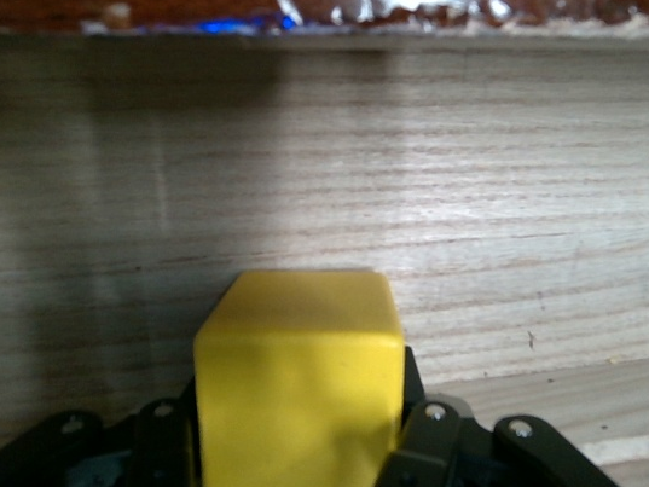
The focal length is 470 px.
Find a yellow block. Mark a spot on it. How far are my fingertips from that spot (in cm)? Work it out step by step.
Where the fingertips would meet: pixel (315, 371), depth ≈ 16.4 cm
Yellow block: pixel (301, 349), depth ≈ 10.9 cm
Forward = object depth - fingertip depth = 10.9 - 16.4 = -5.5 cm
Right of the fingertips ≈ 0.0 cm
Down from the fingertips ≈ -2.5 cm
Straight-line distance = √(forward² + right² + down²) = √((-5.5)² + 0.0² + (-2.5)²) = 6.0 cm
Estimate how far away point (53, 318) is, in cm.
15.1
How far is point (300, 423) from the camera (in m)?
0.11
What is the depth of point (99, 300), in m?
0.15
